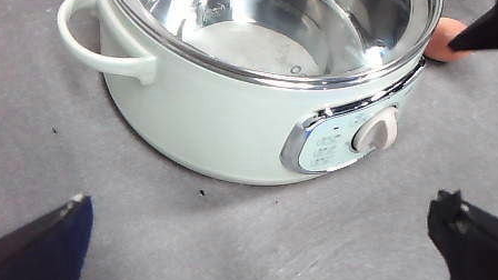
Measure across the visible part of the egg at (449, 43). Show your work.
Physical span ≈ 4.4 cm
Edge pixels: (443, 62), (457, 20)
Span in the image = √((457 - 443)² + (62 - 20)²) = 44 px
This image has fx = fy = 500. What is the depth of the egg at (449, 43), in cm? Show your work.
Depth = focal length × physical span / span in the image = 500 × 4.4 / 44 = 50.0 cm
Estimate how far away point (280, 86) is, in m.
0.286
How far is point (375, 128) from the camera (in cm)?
33.3
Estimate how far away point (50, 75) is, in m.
0.424
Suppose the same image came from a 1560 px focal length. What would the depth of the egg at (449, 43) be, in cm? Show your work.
Depth = focal length × physical span / span in the image = 1560 × 4.4 / 44 = 156.0 cm
